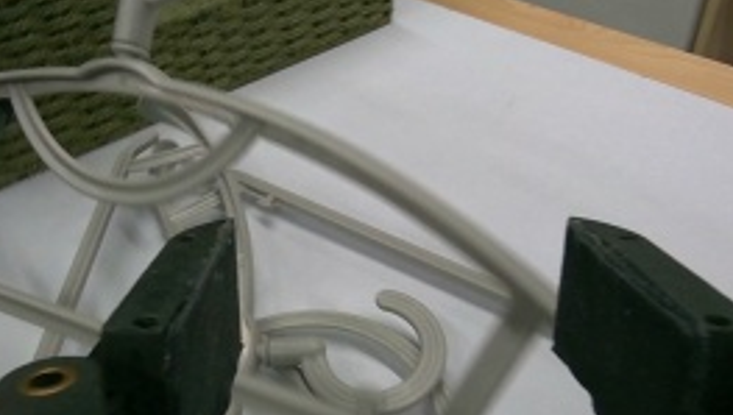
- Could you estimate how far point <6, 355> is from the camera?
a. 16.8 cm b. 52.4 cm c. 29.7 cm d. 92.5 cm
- c
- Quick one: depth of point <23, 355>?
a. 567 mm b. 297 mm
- b
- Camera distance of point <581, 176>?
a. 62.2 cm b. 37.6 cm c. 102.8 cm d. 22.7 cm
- b
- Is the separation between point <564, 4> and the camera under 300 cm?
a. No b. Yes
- b
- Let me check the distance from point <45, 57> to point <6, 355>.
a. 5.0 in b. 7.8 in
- b
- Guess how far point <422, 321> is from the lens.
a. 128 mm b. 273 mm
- b
